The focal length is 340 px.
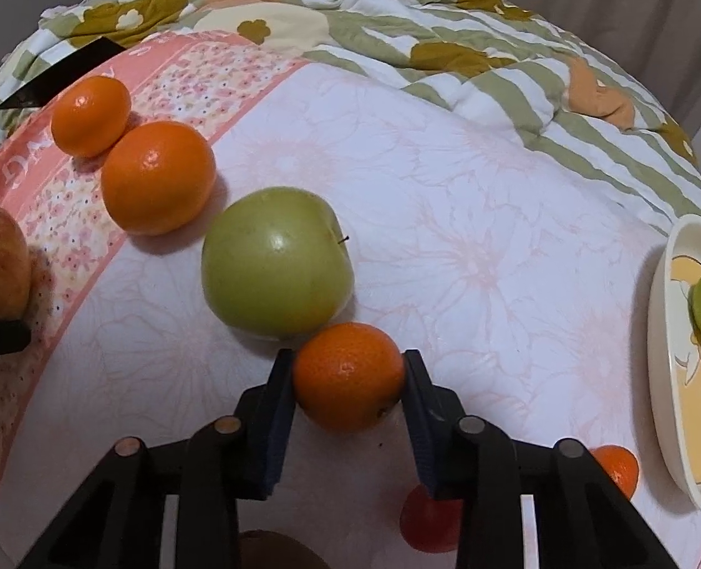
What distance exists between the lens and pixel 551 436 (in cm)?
12.1

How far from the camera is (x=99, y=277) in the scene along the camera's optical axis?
0.451 feet

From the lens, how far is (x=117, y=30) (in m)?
0.512

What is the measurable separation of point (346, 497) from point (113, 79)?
10.18 inches

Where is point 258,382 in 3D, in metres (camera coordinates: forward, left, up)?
(0.126, 0.036, -0.038)

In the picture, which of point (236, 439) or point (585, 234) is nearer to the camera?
point (236, 439)

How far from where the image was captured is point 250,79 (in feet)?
0.641

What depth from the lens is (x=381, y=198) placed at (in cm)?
16.1

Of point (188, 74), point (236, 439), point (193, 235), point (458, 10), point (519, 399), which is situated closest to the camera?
point (236, 439)

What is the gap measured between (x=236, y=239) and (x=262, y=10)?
66.5 cm

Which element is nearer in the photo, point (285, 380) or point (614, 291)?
point (285, 380)

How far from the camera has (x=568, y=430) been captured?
122 millimetres

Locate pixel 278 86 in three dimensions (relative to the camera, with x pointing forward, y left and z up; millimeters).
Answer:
(192, 47, 129)

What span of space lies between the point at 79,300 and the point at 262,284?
0.118m

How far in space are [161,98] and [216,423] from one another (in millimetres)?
224

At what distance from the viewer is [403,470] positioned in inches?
4.55

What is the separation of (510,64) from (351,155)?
1.900 ft

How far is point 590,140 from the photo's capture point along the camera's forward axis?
0.479 metres

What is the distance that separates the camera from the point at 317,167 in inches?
6.55

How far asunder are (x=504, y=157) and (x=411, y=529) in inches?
7.64

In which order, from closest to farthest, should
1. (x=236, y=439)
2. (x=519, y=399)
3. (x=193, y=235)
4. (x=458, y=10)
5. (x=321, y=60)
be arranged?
(x=236, y=439) → (x=519, y=399) → (x=193, y=235) → (x=321, y=60) → (x=458, y=10)

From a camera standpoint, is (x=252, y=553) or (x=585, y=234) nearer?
(x=252, y=553)

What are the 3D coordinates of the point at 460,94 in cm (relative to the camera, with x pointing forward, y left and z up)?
(40.3, -15.4, 26.3)
